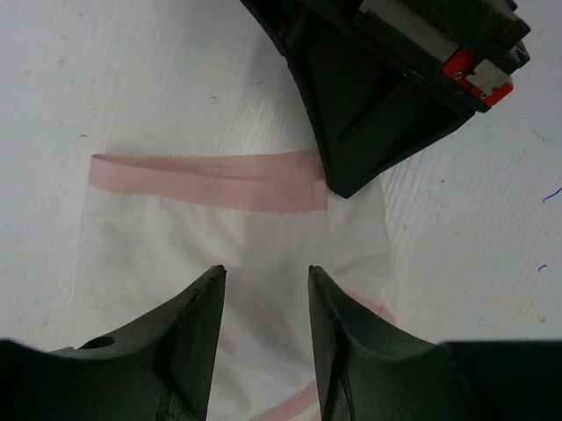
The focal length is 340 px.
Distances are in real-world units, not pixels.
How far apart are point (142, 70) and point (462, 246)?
0.655 feet

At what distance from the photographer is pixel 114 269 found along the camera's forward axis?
0.637 feet

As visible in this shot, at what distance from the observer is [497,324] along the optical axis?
19.6cm

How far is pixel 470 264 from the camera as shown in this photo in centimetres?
19.2

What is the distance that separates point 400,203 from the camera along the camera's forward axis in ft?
0.616

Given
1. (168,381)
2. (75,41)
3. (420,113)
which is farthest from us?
(75,41)

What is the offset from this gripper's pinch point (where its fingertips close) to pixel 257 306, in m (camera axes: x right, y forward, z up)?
(-0.008, 0.046, -0.028)

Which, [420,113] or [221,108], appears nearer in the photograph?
[420,113]

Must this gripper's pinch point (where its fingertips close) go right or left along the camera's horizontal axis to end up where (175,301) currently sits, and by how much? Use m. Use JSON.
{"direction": "left", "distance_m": 0.025}

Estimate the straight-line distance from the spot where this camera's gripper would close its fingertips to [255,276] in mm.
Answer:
46

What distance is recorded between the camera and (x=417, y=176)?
0.186m

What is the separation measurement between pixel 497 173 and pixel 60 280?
0.254 metres

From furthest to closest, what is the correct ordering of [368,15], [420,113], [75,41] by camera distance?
[75,41]
[420,113]
[368,15]

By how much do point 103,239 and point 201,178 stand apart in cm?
6.7

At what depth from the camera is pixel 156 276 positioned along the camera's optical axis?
19.4 cm

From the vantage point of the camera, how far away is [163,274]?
0.194 meters

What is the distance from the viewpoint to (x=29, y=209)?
0.192 m

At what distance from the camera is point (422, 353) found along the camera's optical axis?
0.040 meters

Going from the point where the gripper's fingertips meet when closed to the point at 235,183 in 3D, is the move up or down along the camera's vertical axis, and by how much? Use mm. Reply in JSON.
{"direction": "up", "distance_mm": 41}

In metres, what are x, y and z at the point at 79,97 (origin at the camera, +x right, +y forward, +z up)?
(-0.113, 0.184, 0.063)

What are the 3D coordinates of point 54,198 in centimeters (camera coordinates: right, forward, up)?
(-13.1, 19.1, 0.8)

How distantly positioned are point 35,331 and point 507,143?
0.290m

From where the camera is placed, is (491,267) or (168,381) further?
(491,267)

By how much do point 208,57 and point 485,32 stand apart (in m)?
0.137

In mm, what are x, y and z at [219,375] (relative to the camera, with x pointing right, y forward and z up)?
(-39, 200, -95)

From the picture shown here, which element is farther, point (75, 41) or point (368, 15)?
point (75, 41)

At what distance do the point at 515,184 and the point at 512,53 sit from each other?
0.122 m
